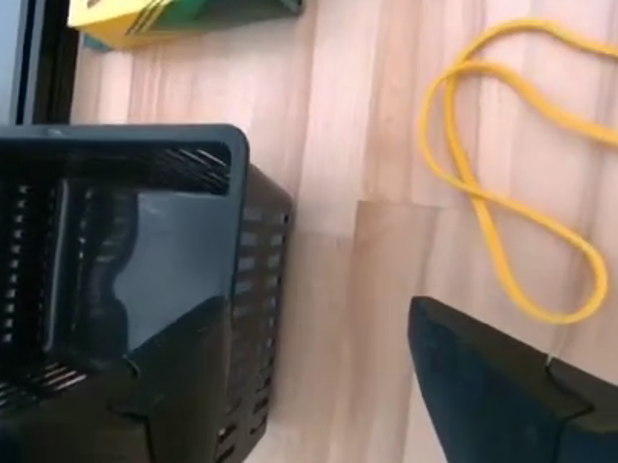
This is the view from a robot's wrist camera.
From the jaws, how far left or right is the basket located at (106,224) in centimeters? 9.2 centimetres left
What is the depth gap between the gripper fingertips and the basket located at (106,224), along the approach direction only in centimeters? 12.5 centimetres
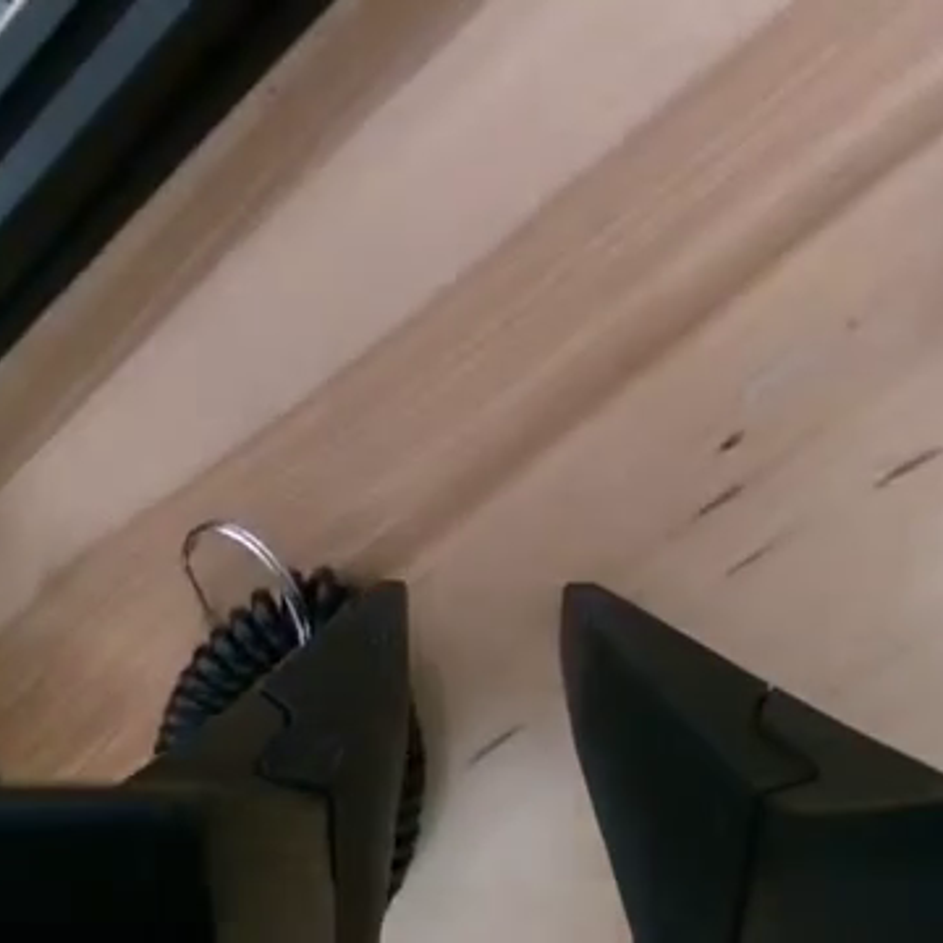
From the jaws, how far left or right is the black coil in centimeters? 3.2 centimetres left
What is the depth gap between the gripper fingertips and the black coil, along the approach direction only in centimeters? 0.6 centimetres
